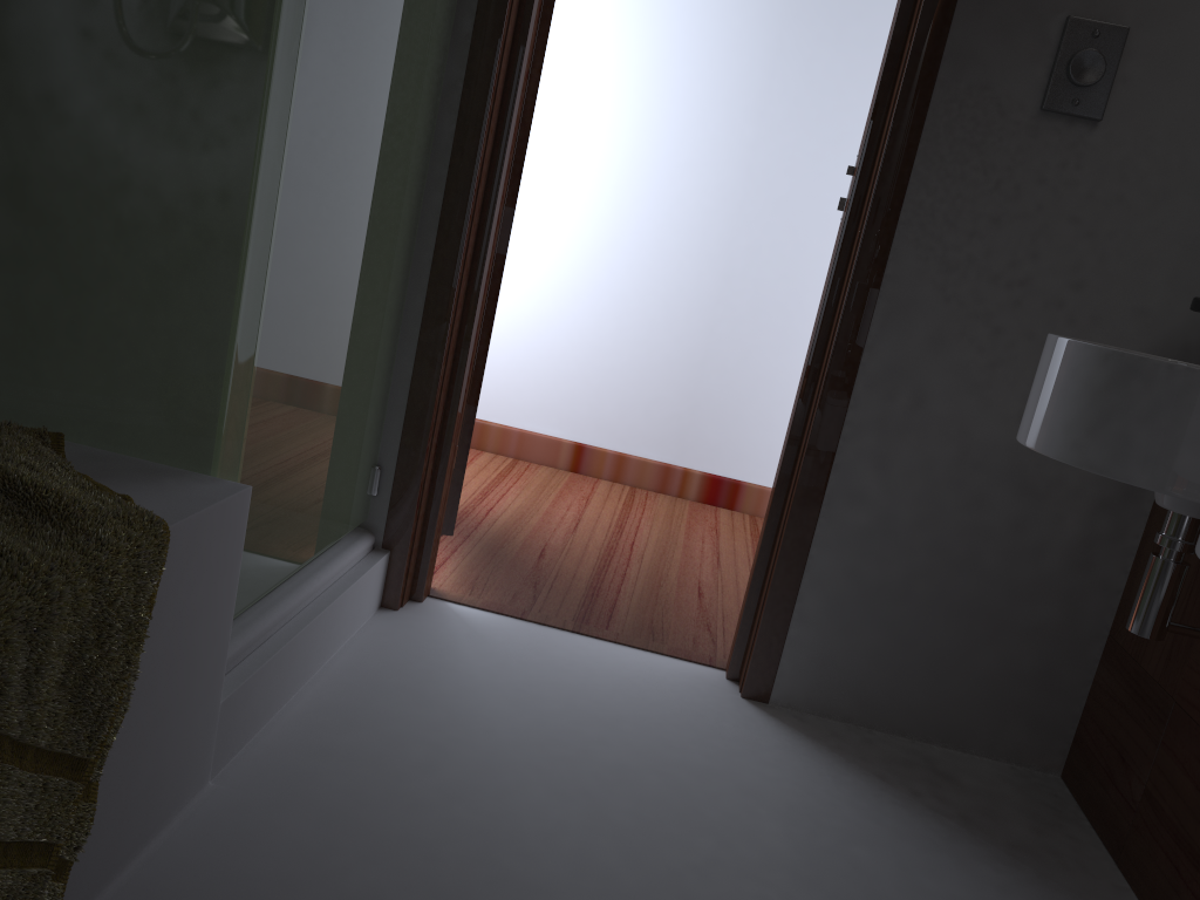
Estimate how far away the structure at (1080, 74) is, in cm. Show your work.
Edges: (1097, 21), (1070, 115)
Physical span ≈ 17.5 cm
Apparent span = √((1097 - 1070)² + (115 - 21)²) = 98 px
Focal length ≈ 1040 px
Distance from the camera = focal length · physical span / apparent span = 1040 · 17.5 / 98 = 185.7 cm
